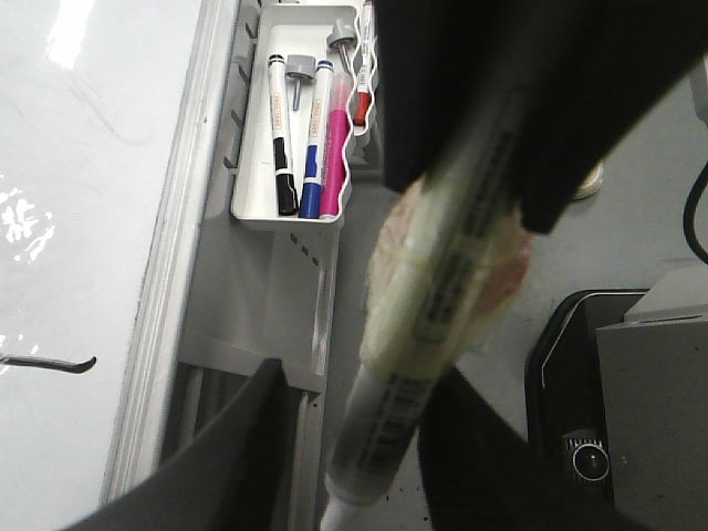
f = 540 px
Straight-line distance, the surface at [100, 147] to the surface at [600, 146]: 8.9 inches.
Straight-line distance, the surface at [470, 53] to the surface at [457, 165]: 0.6 inches.
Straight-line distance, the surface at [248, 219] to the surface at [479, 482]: 13.6 inches.
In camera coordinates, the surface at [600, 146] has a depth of 2.6 inches.
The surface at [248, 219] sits 16.0 inches from the camera.
